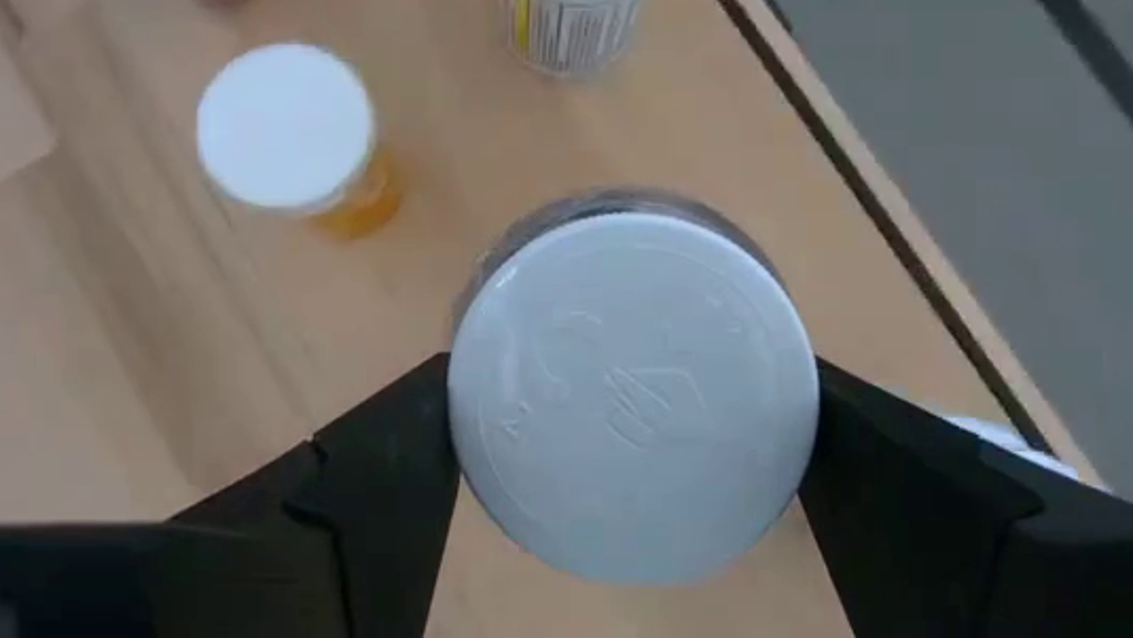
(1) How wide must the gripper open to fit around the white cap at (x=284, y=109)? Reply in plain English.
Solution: The estimated width of the white cap at (x=284, y=109) is 4.6 centimeters.
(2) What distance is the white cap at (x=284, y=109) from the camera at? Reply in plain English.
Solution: The range from the camera to the white cap at (x=284, y=109) is 18.3 centimeters.
